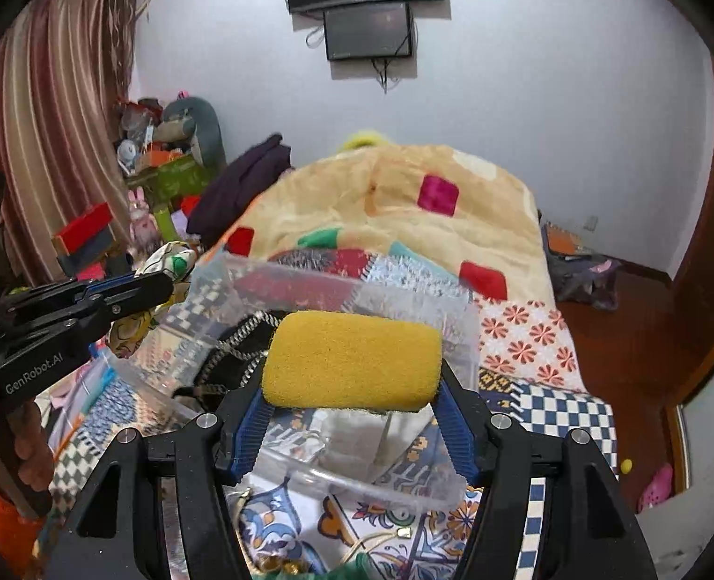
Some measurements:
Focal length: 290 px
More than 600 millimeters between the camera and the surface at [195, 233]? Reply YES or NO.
YES
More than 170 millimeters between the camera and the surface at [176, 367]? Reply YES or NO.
YES
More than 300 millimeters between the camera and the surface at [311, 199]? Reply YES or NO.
YES
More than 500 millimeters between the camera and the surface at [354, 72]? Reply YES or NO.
YES
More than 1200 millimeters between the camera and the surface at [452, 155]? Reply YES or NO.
NO
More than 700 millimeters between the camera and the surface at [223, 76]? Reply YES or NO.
YES
